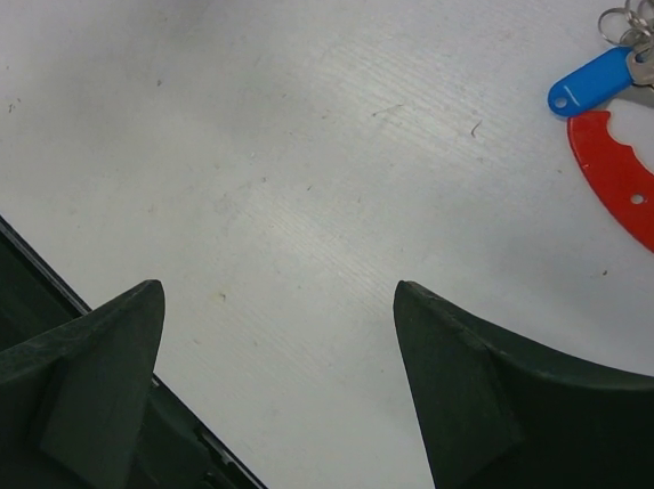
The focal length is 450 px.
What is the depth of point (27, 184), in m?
0.46
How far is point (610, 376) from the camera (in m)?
0.07
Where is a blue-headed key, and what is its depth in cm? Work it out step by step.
Location: (604, 76)
Opposite edges: (582, 66), (604, 102)
Apparent span = √((604 - 582)² + (102 - 66)²) = 42 px
Actual span ≈ 2.3 cm
Depth = focal length × actual span / apparent span = 450 × 2.3 / 42 = 24.6 cm
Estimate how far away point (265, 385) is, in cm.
35.7
